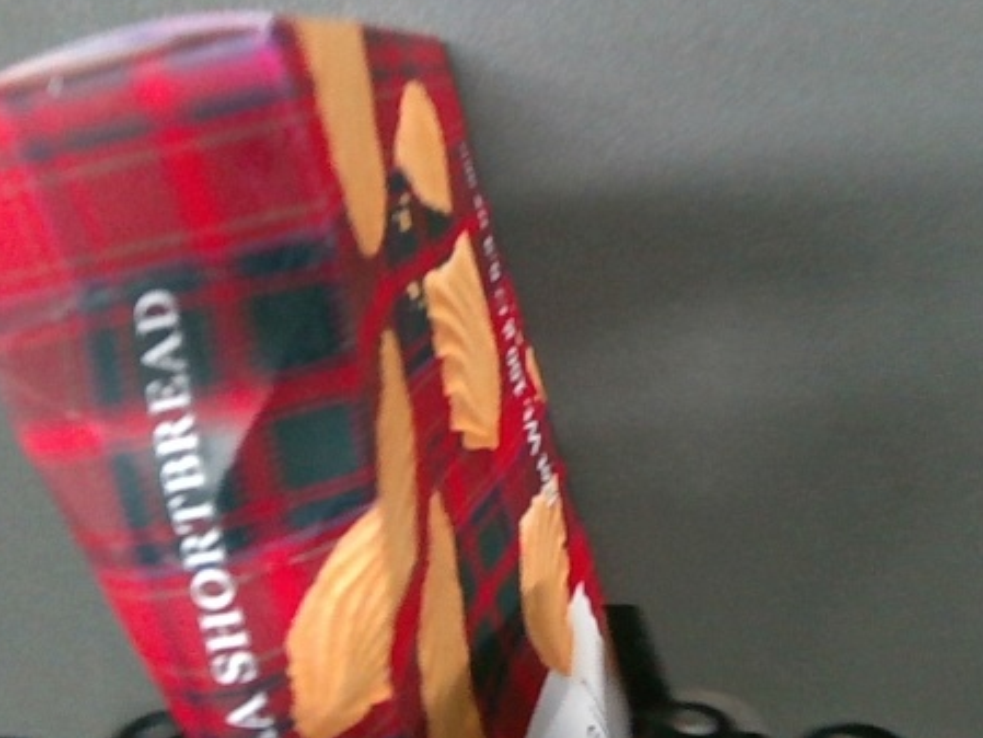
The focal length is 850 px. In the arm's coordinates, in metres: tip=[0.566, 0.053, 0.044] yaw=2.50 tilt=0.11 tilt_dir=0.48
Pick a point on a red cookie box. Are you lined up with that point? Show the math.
Red cookie box: at (276, 395)
Spot straight below the gripper: (454, 563)
Offset right in the image ≈ -0.006 m
Offset up in the image ≈ 0.069 m
Image right, in the arm's axes = (cos(yaw), sin(yaw)) = (cos(2.50), sin(2.50)) = (-0.801, 0.598)
Image up, in the arm's axes = (-sin(yaw), cos(yaw)) = (-0.598, -0.801)
Move = offset right × image right + offset up × image up = -0.006 × (-0.801, 0.598) + 0.069 × (-0.598, -0.801) = (-0.036, -0.059) m
Target = tip + move = (0.566, 0.053) + (-0.036, -0.059) = (0.530, -0.006) m
Distance to move = √((-0.036)² + (-0.059)²) = 0.069 m
Lined up (within 0.02 m)? 0.069 ≥ 0.02, so no
